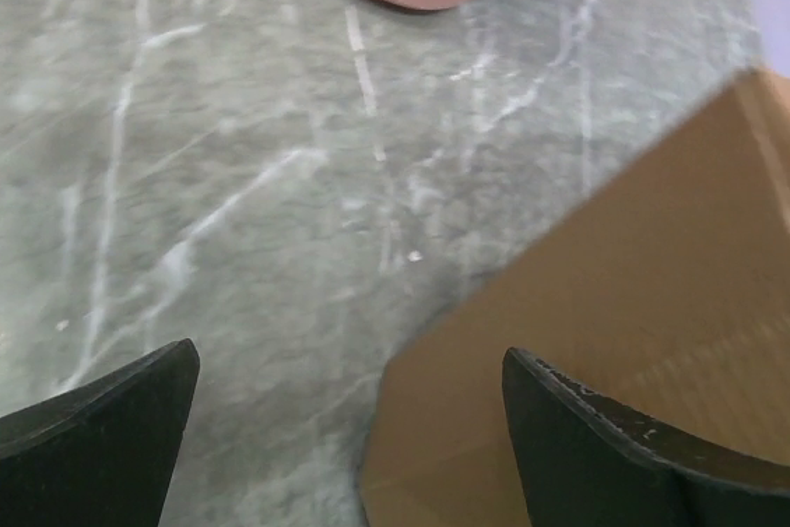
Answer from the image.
Prompt: State the lateral offset of the cardboard at pixel (670, 295) with respect to the gripper tips. Report lengths in cm. Roughly is fine. Spell it out.
Response: Right: eight centimetres

Prompt: Checking: how far is the cardboard at pixel (670, 295) from my camera right now? Report lengths in cm. Roughly is fine. Spell it out.
Response: Thirteen centimetres

